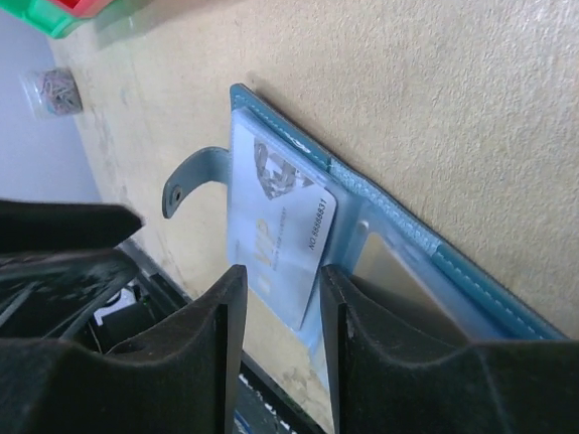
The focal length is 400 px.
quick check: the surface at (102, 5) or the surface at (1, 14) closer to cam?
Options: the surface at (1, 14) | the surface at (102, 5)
the surface at (102, 5)
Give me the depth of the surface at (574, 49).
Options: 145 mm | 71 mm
71 mm
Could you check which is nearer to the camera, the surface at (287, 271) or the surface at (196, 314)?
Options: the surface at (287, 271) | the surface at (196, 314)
the surface at (196, 314)
